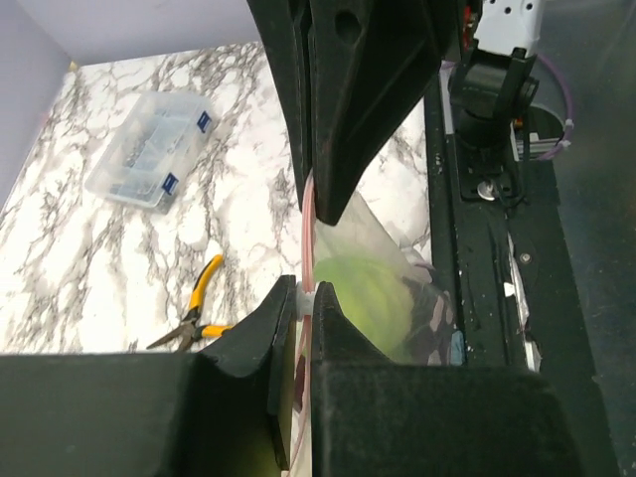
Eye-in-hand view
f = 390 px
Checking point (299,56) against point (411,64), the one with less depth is point (299,56).
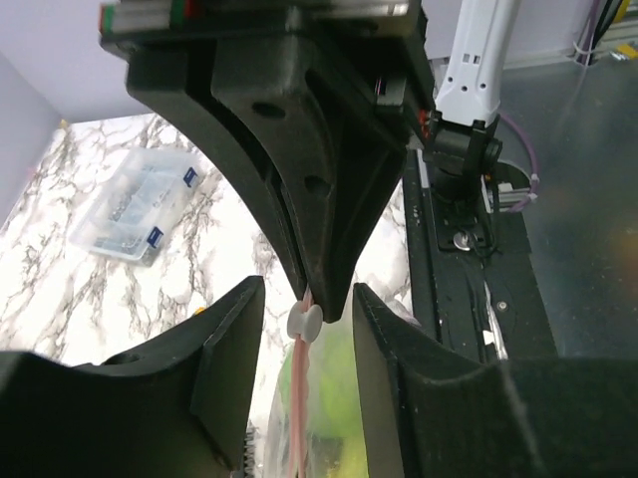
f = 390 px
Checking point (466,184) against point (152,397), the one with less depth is point (152,397).
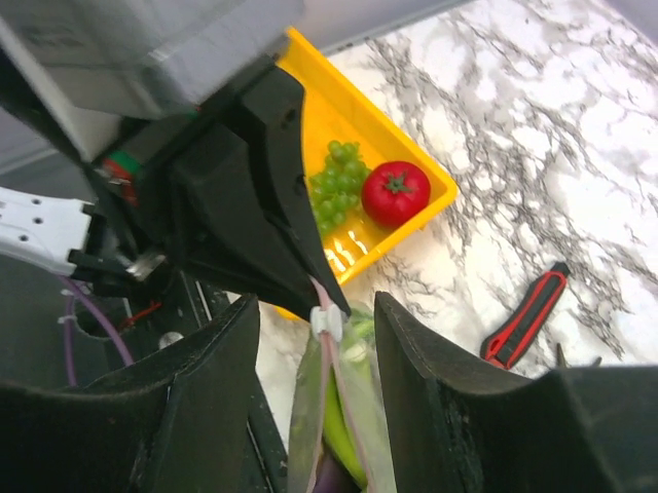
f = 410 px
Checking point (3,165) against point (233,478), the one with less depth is point (233,478).
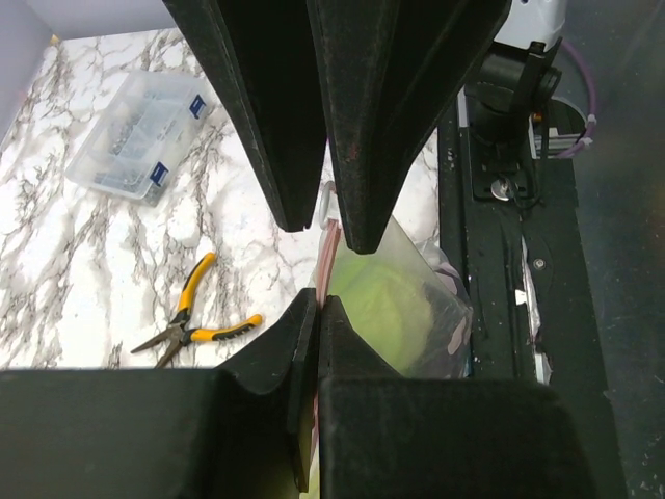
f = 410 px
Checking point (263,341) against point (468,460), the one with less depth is point (468,460).
